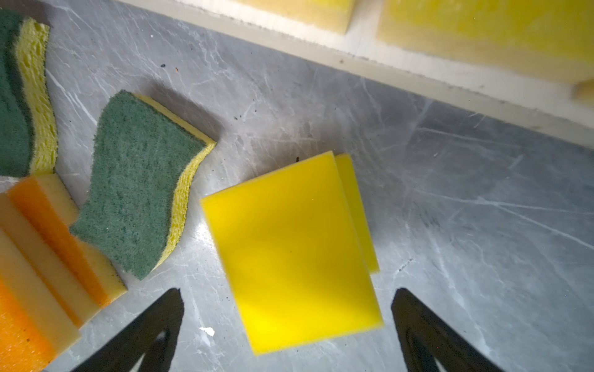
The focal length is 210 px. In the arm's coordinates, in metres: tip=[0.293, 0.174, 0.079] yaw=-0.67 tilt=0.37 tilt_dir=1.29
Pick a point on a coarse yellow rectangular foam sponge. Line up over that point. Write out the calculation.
Coarse yellow rectangular foam sponge: pixel (329, 14)
Where the gripper would land: (291, 284)
Offset right in the picture ≈ 0.016 m
Offset up in the picture ≈ 0.105 m
Picture right, in the arm's axes = (cos(yaw), sin(yaw)) = (cos(-0.67), sin(-0.67)) = (0.784, -0.621)
Picture up, in the arm's axes = (-sin(yaw), cos(yaw)) = (0.621, 0.784)
Move = offset right × picture right + offset up × picture up = 0.016 × (0.784, -0.621) + 0.105 × (0.621, 0.784) = (0.078, 0.072) m
Goal = tip + move = (0.293, 0.174) + (0.078, 0.072) = (0.371, 0.246) m
Length of the move = √(0.078² + 0.072²) = 0.106 m
Lined up already (within 0.02 m)? 0.106 ≥ 0.02, so no
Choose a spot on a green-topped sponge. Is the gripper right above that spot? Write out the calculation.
Green-topped sponge: pixel (151, 150)
Where the gripper would land: (291, 284)
Offset right in the picture ≈ -0.098 m
Offset up in the picture ≈ 0.063 m
Picture right, in the arm's axes = (cos(yaw), sin(yaw)) = (cos(-0.67), sin(-0.67)) = (0.784, -0.621)
Picture up, in the arm's axes = (-sin(yaw), cos(yaw)) = (0.621, 0.784)
Move = offset right × picture right + offset up × picture up = -0.098 × (0.784, -0.621) + 0.063 × (0.621, 0.784) = (-0.038, 0.110) m
Goal = tip + move = (0.293, 0.174) + (-0.038, 0.110) = (0.255, 0.284) m
Length of the move = √((-0.038)² + 0.110²) = 0.116 m
Lined up (within 0.02 m)? 0.116 ≥ 0.02, so no
